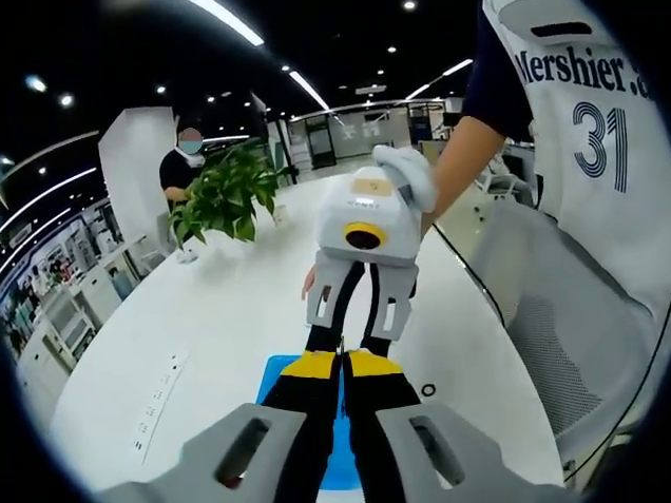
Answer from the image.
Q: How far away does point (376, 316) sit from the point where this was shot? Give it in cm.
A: 16.6 centimeters
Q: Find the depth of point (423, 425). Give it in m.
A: 0.047 meters
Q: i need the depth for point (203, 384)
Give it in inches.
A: 11.0 inches
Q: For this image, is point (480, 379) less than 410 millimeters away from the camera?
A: yes
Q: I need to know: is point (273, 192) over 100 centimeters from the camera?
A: no
